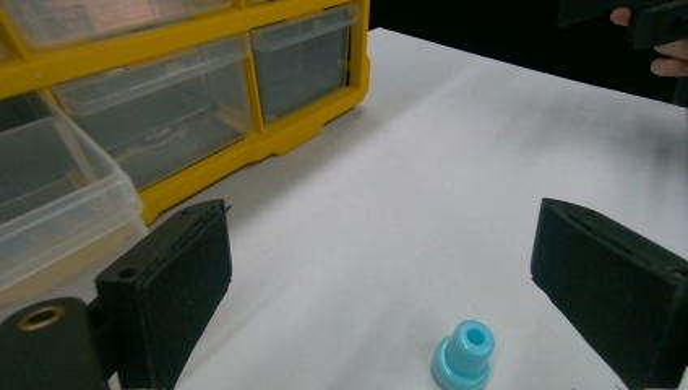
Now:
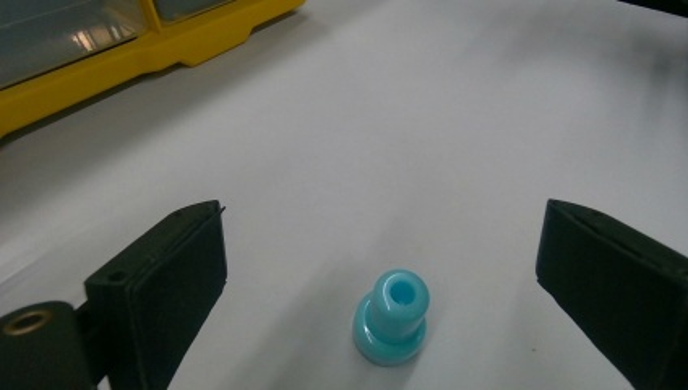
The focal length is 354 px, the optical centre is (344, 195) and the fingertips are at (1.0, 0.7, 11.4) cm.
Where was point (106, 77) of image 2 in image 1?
[222, 168]
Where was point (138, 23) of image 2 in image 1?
[245, 126]
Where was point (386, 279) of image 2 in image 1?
[462, 326]
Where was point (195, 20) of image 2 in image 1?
[286, 121]
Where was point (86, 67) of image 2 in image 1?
[212, 163]
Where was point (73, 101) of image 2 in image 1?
[199, 187]
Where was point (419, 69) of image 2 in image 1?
[459, 154]
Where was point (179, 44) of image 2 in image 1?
[275, 140]
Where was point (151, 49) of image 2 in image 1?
[256, 146]
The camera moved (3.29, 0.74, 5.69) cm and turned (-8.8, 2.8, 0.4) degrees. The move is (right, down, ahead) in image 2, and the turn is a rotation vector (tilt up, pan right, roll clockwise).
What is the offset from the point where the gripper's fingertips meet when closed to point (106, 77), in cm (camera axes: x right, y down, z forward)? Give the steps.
In image 1: (222, 168)
Lens distortion: small
Corrected for the turn = (222, 168) rotated by (8.8, -2.8, -0.4) degrees = (199, 112)
Parallax in x = 199 - 106 = 93 px
Pixels from centre = 199 - 344 = -145 px
Depth = (focal length · move right - pixels from centre · move ahead) / parallax = (354 · 3.29 - (-145) · 5.69) / 93 = (1164.66 - (-825.05)) / 93 = 1989.71 / 93 = 21.4 cm
Right of the camera ≈ -14.6 cm
Down from the camera ≈ -7.2 cm
From the fingertips = (right, down, depth) - fingertips = (-14.6, -7.2, 21.4) - (1.0, 0.7, 11.4) = (-15.6, -7.9, 10.0) cm
If I closed now, would that point be between the fingertips? no
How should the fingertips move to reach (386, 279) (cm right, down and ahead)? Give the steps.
In image 1: (462, 326)
Lens distortion: small
Corrected for the turn = (462, 326) rotated by (8.8, -2.8, -0.4) degrees = (439, 265)
Parallax in x = 439 - 386 = 53 px
Pixels from centre = 439 - 344 = 95 px
Depth = (focal length · move right - pixels from centre · move ahead) / parallax = (354 · 3.29 - 95 · 5.69) / 53 = (1164.66 - 540.55) / 53 = 624.11 / 53 = 11.8 cm
Right of the camera = (x - centre x) · depth / focal length = (386 - 344) · 11.8 / 354 = 1.4 cm
Down from the camera = (y - centre y) · depth / focal length = (279 - 195) · 11.8 / 354 = 2.8 cm
From the fingertips = (right, down, depth) - fingertips = (1.4, 2.8, 11.8) - (1.0, 0.7, 11.4) = (0.4, 2.1, 0.4) cm
If I closed now, would that point be between the fingertips? no
